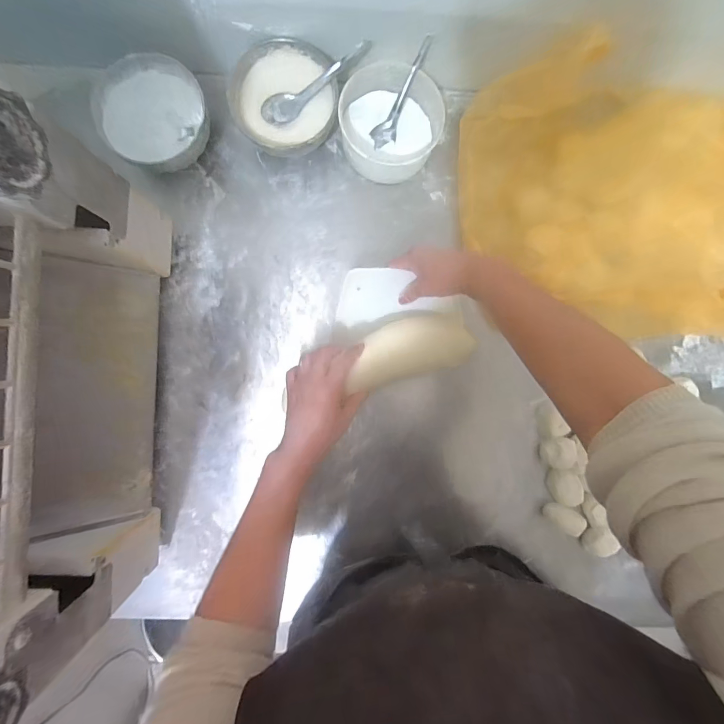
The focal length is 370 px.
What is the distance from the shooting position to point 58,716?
2.567ft

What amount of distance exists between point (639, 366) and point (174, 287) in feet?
1.817

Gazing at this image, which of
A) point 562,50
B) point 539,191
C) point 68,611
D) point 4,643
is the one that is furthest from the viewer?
point 539,191

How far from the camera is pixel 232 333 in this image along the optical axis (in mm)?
531

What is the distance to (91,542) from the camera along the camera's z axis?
0.402m

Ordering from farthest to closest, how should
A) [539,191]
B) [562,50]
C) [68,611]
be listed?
[539,191] → [562,50] → [68,611]

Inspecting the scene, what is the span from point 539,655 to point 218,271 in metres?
0.540

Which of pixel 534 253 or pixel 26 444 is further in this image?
pixel 534 253

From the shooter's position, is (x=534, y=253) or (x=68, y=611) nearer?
(x=68, y=611)

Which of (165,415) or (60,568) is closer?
(60,568)

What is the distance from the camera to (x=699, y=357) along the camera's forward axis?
1.845 feet

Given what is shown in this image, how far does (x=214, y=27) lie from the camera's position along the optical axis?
457 mm

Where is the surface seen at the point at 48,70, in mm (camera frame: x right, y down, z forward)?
(-418, -387, 491)

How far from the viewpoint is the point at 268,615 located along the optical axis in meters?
0.349

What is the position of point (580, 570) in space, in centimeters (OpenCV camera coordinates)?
(31.4, 30.0, 53.0)

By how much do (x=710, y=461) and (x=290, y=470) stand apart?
0.340m

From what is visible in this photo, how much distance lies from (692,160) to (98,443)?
860 millimetres

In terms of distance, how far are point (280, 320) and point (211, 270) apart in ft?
0.406

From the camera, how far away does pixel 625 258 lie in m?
0.538

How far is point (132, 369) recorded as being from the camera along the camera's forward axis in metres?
0.466

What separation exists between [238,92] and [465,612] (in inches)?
24.28

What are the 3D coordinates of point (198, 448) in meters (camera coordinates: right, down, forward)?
(-0.234, 0.124, 0.528)

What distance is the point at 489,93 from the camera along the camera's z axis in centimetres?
50.2
